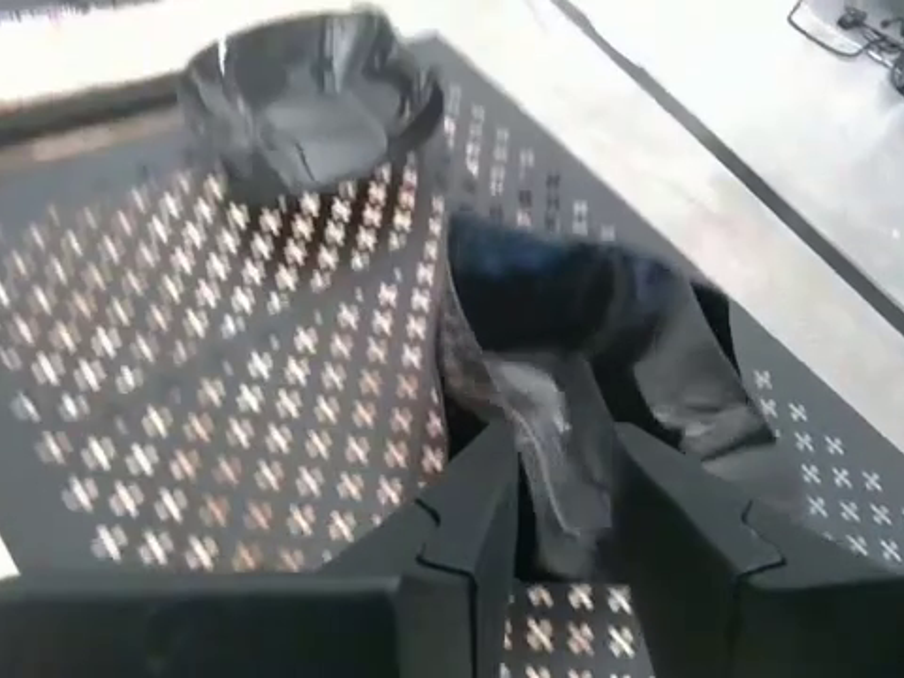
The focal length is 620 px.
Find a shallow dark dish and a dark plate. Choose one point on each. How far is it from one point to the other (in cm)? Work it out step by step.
Shallow dark dish: at (309, 98), depth ~ 22.8 cm
Dark plate: at (552, 356), depth ~ 19.7 cm
Gap in the image plane ~ 13.0 cm
Depth gap = 22.8 - 19.7 = 3.1 cm
Distance = sqrt(gap in the image plane**2 + depth gap**2) = sqrt(13.0**2 + 3.1**2) = 13.4 cm
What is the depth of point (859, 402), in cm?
155.8
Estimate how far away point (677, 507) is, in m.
0.074
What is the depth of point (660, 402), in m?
0.189
